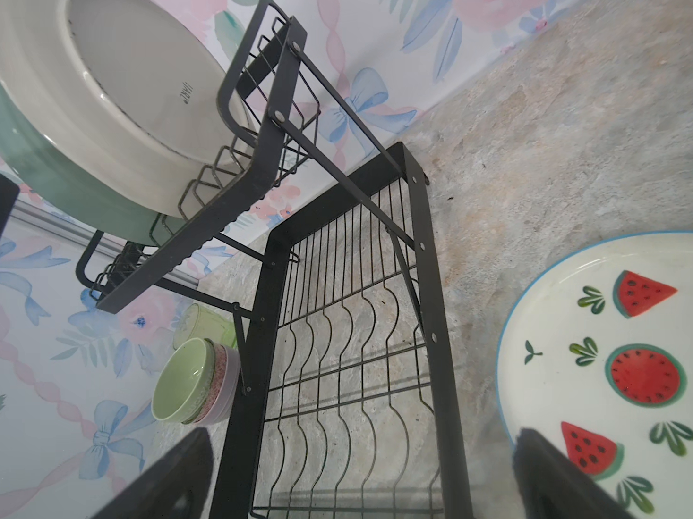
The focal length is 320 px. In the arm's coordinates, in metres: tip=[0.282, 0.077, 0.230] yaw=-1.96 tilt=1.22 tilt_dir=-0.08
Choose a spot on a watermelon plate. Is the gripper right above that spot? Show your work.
Watermelon plate: at (670, 348)
Where the gripper would land: (548, 484)
Offset right in the image ≈ 0.100 m
Offset up in the image ≈ 0.068 m
Image right, in the arm's axes = (cos(yaw), sin(yaw)) = (cos(-1.96), sin(-1.96)) = (-0.379, -0.925)
Image up, in the arm's axes = (-sin(yaw), cos(yaw)) = (0.925, -0.379)
Move = offset right × image right + offset up × image up = 0.100 × (-0.379, -0.925) + 0.068 × (0.925, -0.379) = (0.025, -0.118) m
Goal = tip + move = (0.282, 0.077) + (0.025, -0.118) = (0.307, -0.041) m
Length of the move = √(0.025² + (-0.118)²) = 0.121 m
Lined up (within 0.02 m)? 0.121 ≥ 0.02, so no
